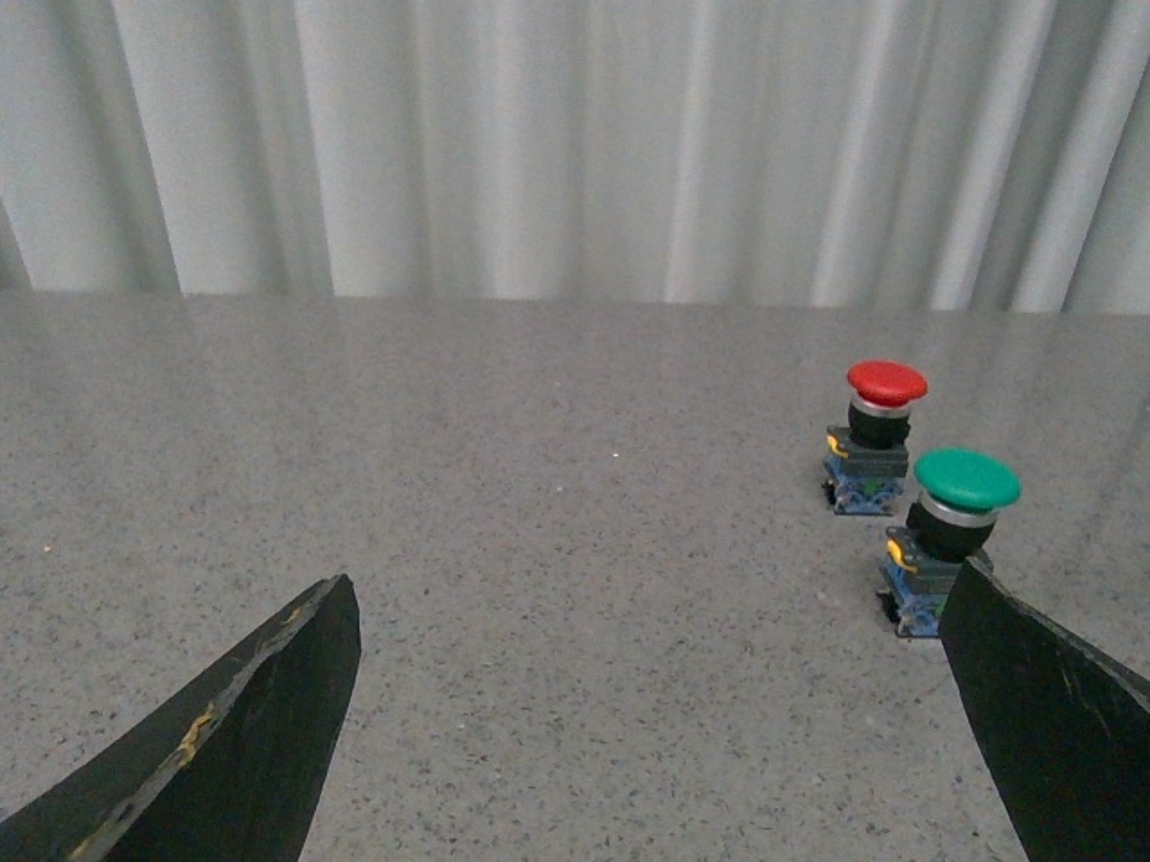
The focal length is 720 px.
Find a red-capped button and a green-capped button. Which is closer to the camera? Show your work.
Red-capped button: at (888, 385), depth ≈ 34.9 cm
Green-capped button: at (967, 480), depth ≈ 27.0 cm
Comparison: 27.0 < 34.9
Closer to the camera: green-capped button
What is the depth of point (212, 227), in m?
0.658
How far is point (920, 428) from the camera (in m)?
0.471
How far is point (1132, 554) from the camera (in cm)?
35.7
